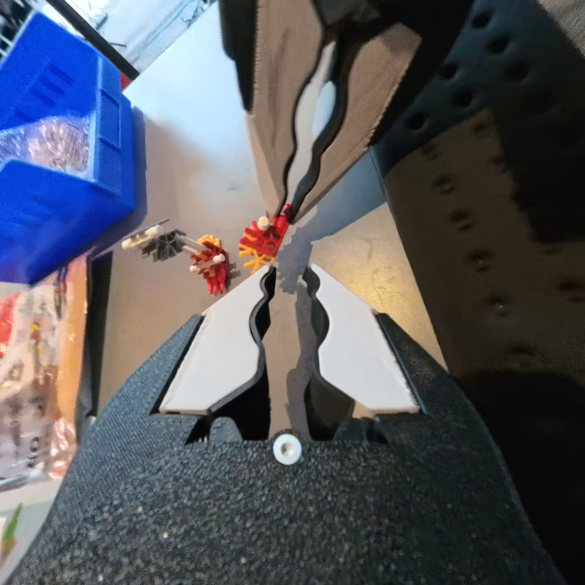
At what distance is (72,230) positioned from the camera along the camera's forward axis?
29.5 centimetres

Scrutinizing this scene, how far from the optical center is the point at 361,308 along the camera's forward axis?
9.8cm

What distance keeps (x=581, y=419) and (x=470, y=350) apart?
39 mm

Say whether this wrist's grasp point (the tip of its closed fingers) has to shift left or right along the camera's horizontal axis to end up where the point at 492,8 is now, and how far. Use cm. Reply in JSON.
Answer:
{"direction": "right", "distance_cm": 10.9}

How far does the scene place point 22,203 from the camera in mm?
239

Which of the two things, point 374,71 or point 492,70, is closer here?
point 374,71

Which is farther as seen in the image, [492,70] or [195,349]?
[492,70]

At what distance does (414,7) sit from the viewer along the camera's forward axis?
0.294ft

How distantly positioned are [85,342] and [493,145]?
369 millimetres

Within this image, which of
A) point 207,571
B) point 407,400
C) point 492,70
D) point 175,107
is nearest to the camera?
point 207,571

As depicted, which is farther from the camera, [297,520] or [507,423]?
[507,423]

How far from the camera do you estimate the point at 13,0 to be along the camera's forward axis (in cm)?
174.3

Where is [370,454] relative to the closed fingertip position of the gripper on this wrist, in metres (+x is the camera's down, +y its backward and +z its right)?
(0.049, 0.101, 0.016)

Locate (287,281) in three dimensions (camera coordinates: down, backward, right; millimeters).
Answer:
(-8, -181, -4)

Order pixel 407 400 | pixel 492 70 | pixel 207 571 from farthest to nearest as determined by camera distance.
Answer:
1. pixel 492 70
2. pixel 407 400
3. pixel 207 571

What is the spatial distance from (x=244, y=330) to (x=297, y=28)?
0.364 ft

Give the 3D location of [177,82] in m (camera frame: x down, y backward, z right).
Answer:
(-0.261, -0.304, -0.142)

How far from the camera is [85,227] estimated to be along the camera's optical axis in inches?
11.68

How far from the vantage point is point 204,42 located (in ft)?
0.97

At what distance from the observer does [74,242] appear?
32.0cm

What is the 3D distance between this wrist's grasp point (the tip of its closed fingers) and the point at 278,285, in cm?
3.6

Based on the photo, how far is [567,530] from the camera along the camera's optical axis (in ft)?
0.28

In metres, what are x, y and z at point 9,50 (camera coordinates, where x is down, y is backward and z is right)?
(-0.277, -0.280, -0.323)

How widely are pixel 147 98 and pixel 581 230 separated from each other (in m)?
0.46

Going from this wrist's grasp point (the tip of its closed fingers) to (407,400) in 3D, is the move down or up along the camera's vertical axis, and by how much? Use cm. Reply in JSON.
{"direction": "down", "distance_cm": 4.4}

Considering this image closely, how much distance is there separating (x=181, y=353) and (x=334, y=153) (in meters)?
0.12

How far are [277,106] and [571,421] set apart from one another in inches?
6.69
